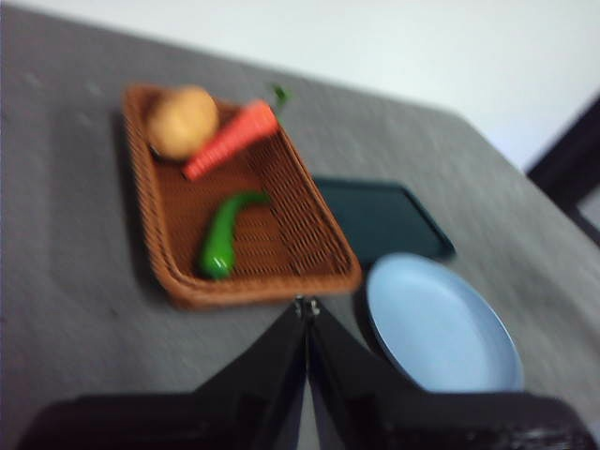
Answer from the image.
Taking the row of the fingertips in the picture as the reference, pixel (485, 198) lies above it.
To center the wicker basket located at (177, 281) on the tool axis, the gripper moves 3.7 in left and 3.0 in down.
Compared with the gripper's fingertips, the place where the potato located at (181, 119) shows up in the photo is higher.
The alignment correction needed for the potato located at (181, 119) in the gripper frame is 5.1 in left and 0.8 in up.
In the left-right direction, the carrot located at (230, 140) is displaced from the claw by 3.5 in left.
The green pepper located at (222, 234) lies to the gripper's left.
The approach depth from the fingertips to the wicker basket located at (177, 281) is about 6.4 in.
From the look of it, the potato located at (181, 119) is 17.4 in from the camera.
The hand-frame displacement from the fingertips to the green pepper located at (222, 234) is 3.1 in left, 2.9 in down and 9.9 in forward.
